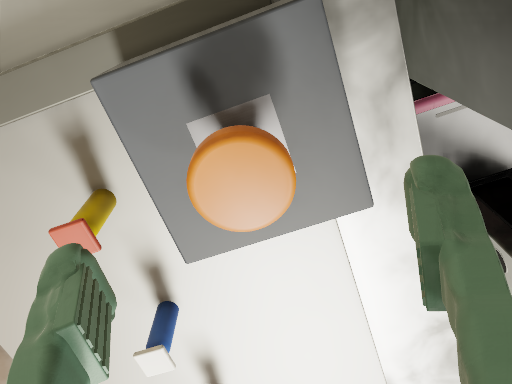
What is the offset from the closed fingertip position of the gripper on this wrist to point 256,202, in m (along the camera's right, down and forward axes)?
(0.002, -0.010, 0.042)

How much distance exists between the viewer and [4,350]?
40.1 centimetres

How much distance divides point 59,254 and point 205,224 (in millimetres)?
117

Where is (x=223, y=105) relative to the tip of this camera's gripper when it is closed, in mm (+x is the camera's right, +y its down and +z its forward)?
(-15, -59, 72)

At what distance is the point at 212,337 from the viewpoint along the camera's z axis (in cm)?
38.7

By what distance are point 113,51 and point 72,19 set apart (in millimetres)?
52

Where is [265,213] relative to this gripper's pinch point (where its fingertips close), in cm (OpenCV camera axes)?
(0.6, -0.5, 4.4)

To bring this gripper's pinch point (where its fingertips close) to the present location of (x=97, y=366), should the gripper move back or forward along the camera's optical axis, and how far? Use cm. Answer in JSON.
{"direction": "back", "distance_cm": 2.8}

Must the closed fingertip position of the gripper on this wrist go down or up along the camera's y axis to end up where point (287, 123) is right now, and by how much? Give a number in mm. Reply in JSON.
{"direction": "up", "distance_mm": 51}

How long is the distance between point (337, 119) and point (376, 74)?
0.101 metres

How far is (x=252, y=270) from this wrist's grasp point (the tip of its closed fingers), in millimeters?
225

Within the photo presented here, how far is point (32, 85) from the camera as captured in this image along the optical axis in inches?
10.04

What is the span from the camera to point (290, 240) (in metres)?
0.340

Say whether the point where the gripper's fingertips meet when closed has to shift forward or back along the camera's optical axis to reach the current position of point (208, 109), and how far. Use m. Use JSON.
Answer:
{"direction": "forward", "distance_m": 0.073}

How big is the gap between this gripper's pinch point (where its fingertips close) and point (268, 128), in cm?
9.2

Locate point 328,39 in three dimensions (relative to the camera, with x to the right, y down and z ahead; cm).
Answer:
(3.5, -7.3, 19.4)

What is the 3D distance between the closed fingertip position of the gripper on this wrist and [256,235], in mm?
107

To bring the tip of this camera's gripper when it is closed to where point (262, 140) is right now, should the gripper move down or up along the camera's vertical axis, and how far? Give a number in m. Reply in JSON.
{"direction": "up", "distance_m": 0.036}

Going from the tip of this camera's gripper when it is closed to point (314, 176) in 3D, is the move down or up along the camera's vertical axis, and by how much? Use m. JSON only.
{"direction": "up", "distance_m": 0.024}

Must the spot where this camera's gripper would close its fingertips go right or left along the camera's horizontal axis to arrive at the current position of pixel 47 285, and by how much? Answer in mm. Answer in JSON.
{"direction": "left", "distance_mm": 60}
